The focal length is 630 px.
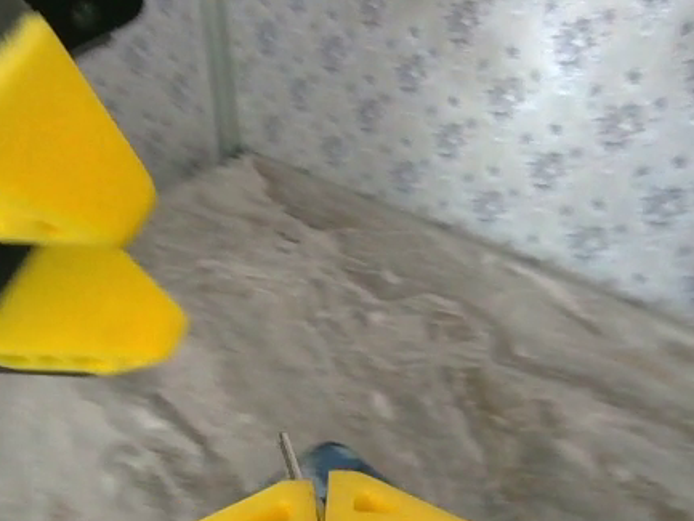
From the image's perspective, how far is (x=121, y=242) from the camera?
117 millimetres

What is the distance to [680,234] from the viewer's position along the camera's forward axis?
0.602 m

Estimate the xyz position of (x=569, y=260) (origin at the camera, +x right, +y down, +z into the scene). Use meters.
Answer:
(0.239, 0.000, 0.688)

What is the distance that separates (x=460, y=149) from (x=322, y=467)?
44.0 cm

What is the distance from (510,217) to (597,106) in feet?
0.511

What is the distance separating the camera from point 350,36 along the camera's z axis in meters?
0.747

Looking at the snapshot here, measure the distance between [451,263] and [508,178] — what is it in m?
0.111

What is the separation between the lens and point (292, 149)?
0.900 metres

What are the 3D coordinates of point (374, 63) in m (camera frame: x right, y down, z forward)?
(0.031, -0.231, 0.742)

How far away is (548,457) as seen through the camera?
486 millimetres

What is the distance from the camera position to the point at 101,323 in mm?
185

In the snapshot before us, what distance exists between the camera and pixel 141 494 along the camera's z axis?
1.489ft

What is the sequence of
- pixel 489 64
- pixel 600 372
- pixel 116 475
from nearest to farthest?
pixel 116 475 → pixel 600 372 → pixel 489 64

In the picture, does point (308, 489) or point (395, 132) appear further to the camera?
point (395, 132)

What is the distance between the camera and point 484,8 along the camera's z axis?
629mm

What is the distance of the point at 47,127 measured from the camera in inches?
4.12

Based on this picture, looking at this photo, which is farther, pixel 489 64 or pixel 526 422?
pixel 489 64

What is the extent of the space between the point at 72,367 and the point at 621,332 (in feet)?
1.774

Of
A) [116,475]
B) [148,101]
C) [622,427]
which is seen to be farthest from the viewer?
[148,101]

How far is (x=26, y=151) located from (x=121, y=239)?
0.023 metres

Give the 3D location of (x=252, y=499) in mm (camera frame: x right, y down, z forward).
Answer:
(-13, 32, 82)

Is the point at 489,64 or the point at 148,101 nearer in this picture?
the point at 489,64

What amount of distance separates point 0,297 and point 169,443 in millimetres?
339
